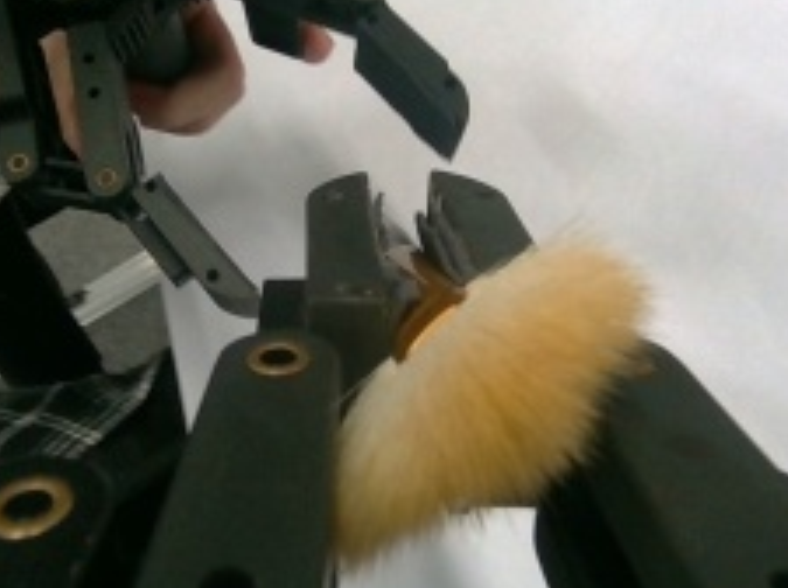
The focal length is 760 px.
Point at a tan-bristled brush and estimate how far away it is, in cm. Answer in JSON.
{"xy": [471, 421], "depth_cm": 6.9}
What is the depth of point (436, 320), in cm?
8.4
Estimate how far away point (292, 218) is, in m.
0.329
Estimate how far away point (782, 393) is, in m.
0.198
